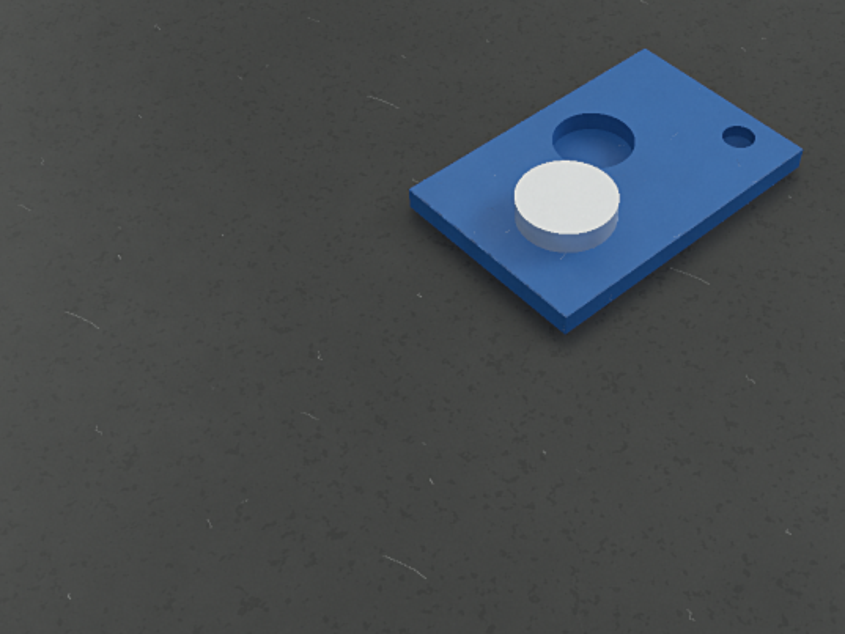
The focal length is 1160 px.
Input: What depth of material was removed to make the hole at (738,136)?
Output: 6 mm.
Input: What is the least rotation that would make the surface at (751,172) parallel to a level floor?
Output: 1 degree.
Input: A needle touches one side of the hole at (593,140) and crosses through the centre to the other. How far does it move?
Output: 36 mm.
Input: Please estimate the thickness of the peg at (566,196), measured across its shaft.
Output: 43 mm.
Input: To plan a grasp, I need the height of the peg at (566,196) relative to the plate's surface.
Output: 11 mm.
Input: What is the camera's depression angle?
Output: 49 degrees.
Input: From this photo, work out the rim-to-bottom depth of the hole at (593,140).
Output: 9 mm.
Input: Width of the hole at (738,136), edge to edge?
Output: 15 mm.
